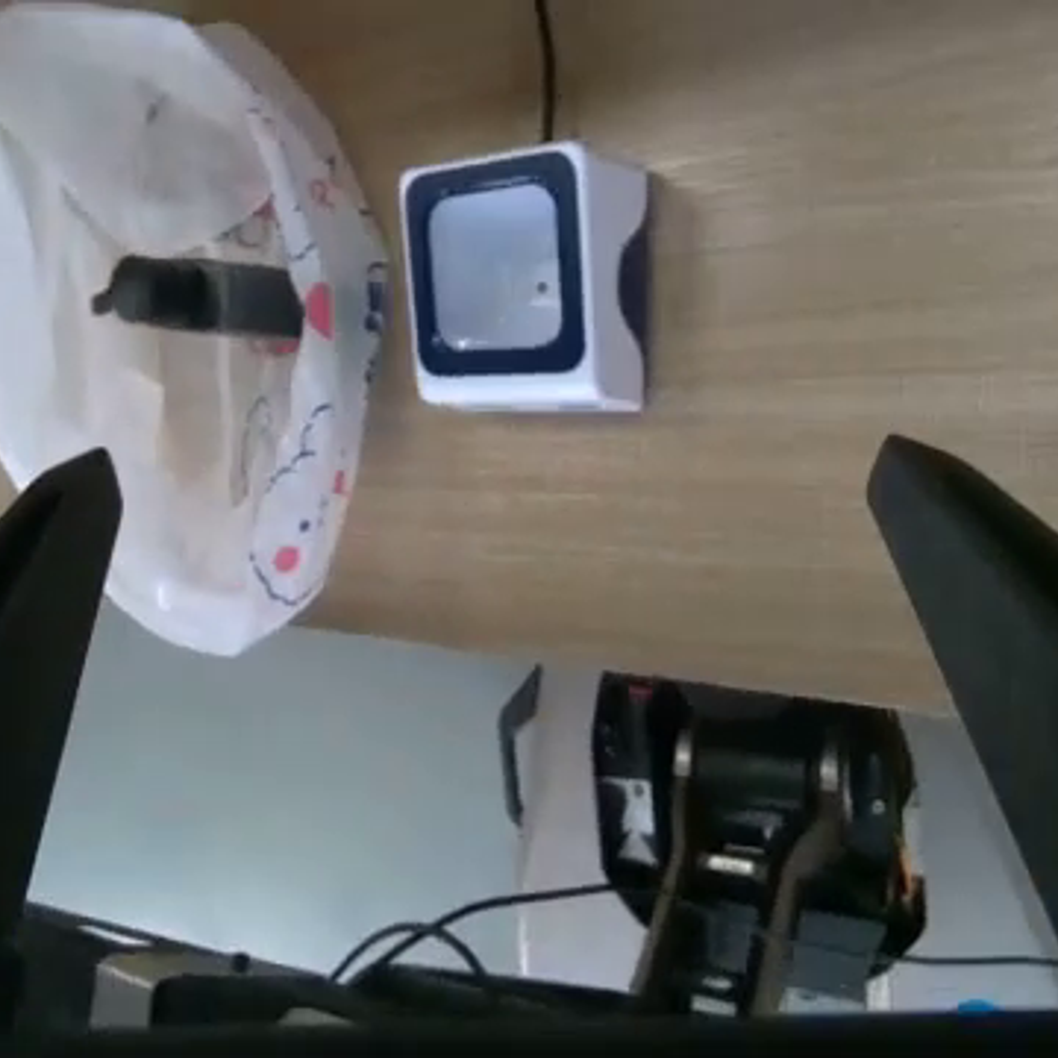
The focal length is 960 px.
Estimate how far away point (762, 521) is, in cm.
40.1
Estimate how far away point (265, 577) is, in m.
0.507
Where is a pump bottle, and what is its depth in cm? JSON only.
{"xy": [198, 295], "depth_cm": 47.4}
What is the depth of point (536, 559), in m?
0.466
